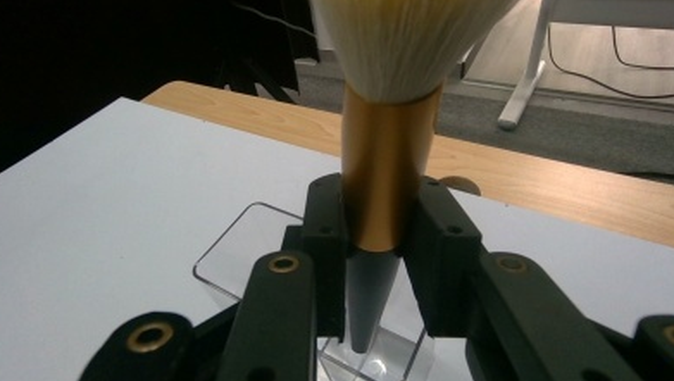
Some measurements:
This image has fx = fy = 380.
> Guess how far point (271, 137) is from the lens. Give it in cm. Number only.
50.7
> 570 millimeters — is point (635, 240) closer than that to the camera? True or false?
true
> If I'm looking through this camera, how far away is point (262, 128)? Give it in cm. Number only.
52.6
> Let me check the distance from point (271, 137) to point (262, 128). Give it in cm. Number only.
2.9
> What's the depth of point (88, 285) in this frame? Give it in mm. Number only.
346
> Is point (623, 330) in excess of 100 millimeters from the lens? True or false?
true
